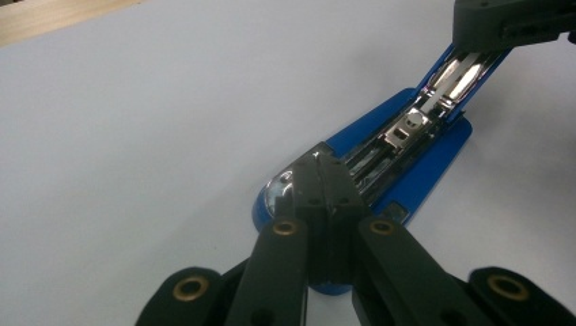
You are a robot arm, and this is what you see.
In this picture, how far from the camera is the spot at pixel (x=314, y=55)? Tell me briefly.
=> Depth: 21.5 cm.
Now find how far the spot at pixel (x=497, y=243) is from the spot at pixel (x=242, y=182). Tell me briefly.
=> Around 12.7 cm, point to point.
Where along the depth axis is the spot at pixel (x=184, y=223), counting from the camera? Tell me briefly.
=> It's roughly 13.2 cm from the lens.
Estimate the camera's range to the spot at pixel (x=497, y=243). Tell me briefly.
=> Somewhere near 14.1 cm.
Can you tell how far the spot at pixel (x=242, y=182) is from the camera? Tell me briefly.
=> It's 14.7 cm away.
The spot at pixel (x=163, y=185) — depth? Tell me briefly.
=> 14.2 cm from the camera.
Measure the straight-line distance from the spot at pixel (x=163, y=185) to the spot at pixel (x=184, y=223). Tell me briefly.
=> Roughly 2.3 cm in a straight line.
